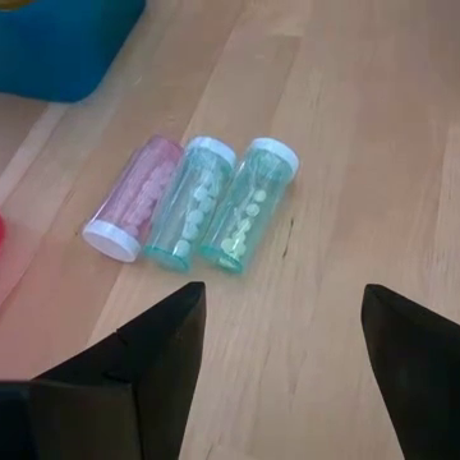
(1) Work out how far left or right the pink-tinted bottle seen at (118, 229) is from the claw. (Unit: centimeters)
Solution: 6.9 centimeters to the left
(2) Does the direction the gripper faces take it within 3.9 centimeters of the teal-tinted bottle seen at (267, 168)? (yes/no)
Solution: Yes
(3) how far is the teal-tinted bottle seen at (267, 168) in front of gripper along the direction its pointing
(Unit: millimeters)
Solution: 101 millimeters
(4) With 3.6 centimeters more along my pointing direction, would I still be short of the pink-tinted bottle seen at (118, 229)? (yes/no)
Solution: Yes
